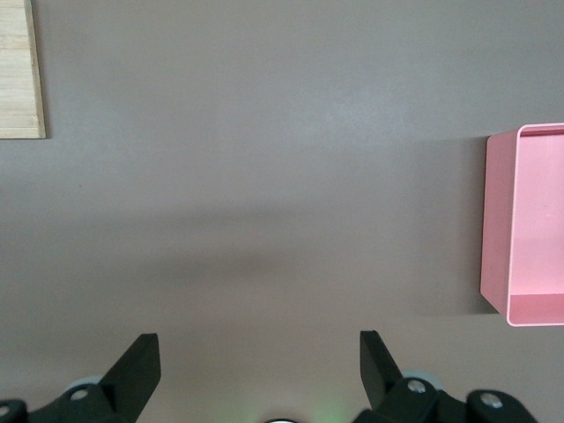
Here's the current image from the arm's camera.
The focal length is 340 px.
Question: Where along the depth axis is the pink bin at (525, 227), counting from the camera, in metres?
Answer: 0.614

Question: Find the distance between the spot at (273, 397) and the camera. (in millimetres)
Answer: 698

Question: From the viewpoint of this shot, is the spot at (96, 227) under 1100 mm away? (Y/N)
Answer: Y

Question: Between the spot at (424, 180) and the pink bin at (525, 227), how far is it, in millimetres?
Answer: 204

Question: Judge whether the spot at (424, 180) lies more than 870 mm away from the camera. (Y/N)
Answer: N

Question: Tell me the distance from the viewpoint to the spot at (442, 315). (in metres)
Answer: 0.656

